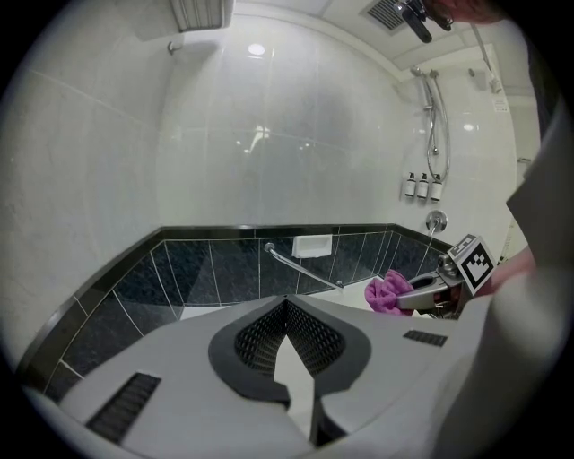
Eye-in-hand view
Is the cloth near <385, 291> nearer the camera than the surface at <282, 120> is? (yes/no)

Yes.

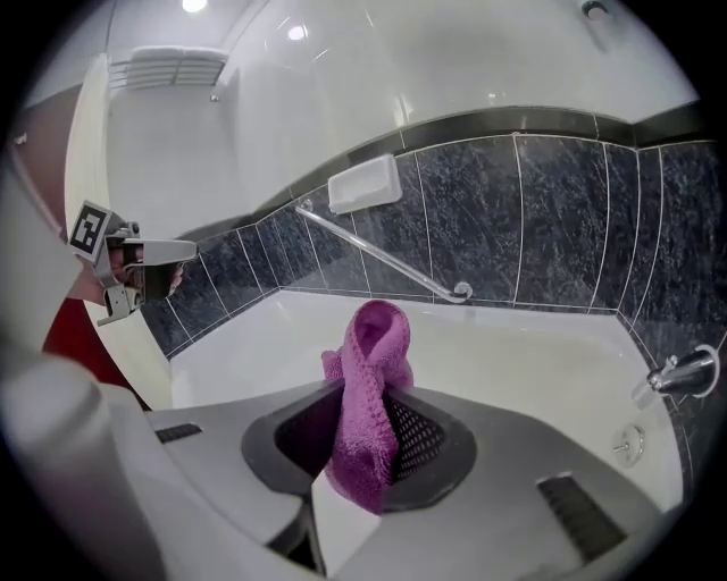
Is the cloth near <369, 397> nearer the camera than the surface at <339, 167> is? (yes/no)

Yes.

